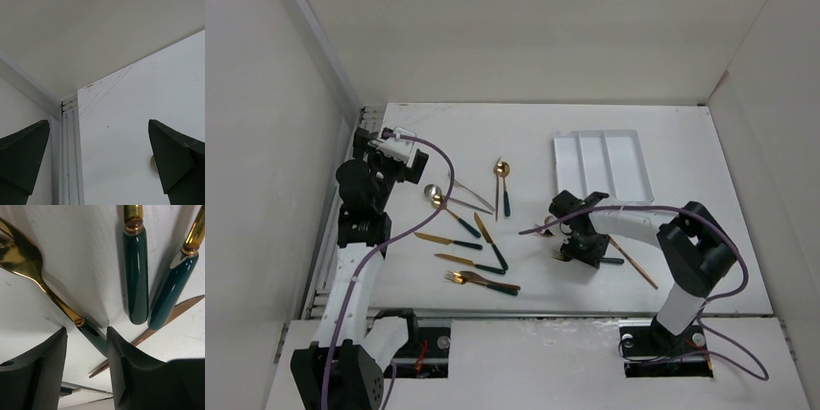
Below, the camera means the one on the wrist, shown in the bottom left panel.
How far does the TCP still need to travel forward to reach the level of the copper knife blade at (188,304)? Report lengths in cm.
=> About 1 centimeter along the axis.
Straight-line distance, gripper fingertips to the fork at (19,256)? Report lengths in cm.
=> 9 centimeters, roughly.
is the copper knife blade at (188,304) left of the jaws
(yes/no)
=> No
